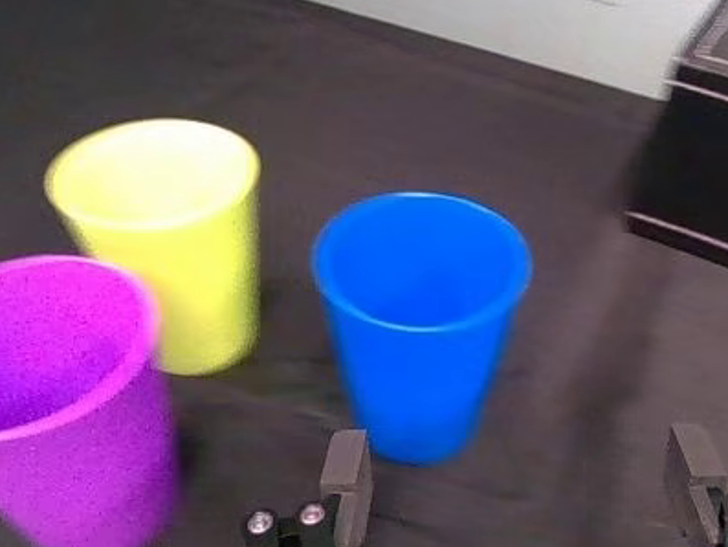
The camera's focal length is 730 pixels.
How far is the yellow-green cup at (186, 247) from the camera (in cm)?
23.8
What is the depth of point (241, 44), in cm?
49.4
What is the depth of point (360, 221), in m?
0.239
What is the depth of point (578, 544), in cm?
24.5
